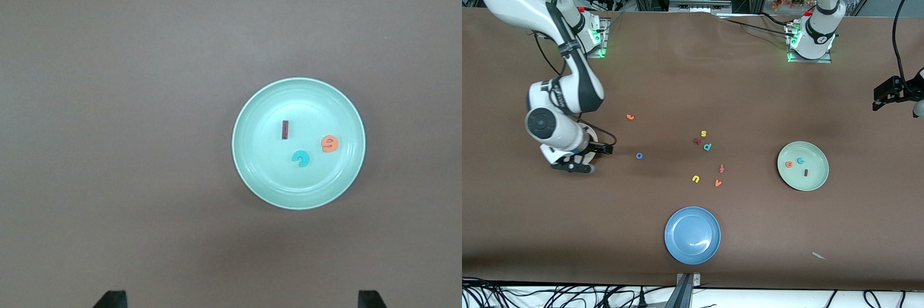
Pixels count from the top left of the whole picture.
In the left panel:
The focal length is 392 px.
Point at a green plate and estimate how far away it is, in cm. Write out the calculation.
Location: (266, 173)
Edges: (252, 190), (345, 96)
Span in pixels = sqrt((345 - 252)^2 + (190 - 96)^2) = 132 px
True span: about 19.7 cm
Depth = focal length * true span / span in pixels = 392 * 19.7 / 132 = 58.5 cm
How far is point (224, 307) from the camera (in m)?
0.64
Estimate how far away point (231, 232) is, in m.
0.62
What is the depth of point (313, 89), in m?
0.58
